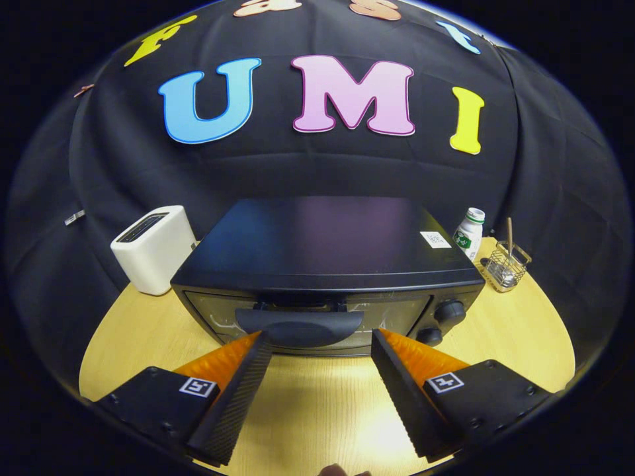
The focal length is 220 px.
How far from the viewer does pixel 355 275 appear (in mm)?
176

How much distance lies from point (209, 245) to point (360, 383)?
274mm

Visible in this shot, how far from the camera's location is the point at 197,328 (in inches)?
11.69

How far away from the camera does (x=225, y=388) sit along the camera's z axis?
0.066 m

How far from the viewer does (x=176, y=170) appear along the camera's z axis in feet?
1.880

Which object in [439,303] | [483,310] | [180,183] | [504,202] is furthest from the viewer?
[504,202]

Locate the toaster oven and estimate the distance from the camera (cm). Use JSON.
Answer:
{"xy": [325, 277], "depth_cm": 17.4}

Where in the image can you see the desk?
[528,330]

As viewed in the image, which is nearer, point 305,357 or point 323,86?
point 305,357

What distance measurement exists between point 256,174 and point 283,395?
0.638m

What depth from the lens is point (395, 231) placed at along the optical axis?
24.0 cm

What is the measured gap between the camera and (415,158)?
62.6cm

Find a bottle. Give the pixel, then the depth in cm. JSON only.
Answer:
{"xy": [469, 233], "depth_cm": 35.6}

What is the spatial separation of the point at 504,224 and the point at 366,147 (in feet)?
2.660

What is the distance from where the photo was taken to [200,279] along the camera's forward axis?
0.566 ft

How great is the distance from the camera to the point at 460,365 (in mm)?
71

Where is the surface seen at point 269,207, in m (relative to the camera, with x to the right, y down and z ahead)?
(-0.070, -0.052, 0.311)

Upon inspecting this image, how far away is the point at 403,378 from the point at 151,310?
0.458 meters

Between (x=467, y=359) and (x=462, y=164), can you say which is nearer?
(x=467, y=359)

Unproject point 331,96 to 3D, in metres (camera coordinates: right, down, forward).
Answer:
(0.039, -0.479, 0.509)
